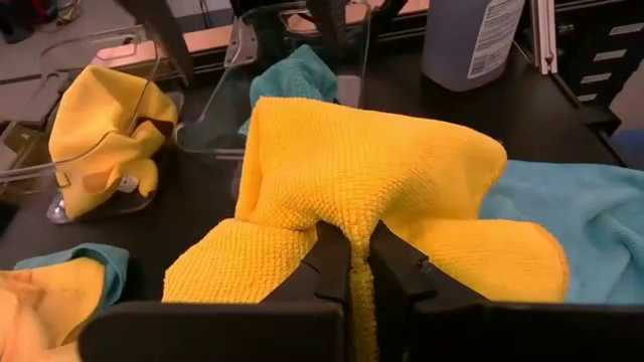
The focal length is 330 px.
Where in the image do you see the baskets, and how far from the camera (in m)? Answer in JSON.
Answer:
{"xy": [301, 60], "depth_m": 0.369}

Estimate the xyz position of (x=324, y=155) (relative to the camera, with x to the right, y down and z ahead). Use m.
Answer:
(0.000, -0.010, 0.117)

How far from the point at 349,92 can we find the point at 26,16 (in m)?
4.079

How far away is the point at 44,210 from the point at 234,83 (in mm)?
301

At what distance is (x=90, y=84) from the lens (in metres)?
0.379

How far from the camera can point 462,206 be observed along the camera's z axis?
132 millimetres

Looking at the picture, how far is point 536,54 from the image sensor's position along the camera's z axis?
434mm

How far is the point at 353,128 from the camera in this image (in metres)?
0.126

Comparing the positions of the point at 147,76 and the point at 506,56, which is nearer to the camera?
the point at 506,56

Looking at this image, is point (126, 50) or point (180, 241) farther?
point (126, 50)

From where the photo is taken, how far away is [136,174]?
38.4 cm

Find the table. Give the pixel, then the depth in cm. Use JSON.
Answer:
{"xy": [201, 201], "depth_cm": 38.9}

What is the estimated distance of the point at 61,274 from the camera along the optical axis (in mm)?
307

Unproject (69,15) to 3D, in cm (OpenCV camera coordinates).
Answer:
(-255.8, -169.7, 324.0)

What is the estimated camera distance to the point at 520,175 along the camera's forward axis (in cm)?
31.8

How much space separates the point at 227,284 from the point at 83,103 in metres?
0.392

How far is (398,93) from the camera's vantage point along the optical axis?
0.452 meters

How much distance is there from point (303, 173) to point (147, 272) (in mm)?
307

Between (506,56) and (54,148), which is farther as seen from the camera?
(506,56)

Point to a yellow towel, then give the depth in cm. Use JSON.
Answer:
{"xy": [372, 181], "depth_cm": 10.3}
